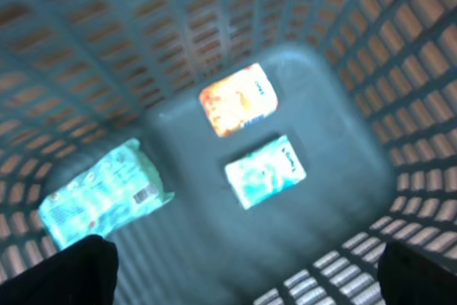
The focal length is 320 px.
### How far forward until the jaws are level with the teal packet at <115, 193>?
roughly 0.205 m

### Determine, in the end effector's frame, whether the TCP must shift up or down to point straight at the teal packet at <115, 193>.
down

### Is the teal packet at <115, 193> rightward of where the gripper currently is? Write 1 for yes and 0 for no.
0

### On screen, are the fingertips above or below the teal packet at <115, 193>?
below

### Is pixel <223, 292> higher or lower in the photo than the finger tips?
lower

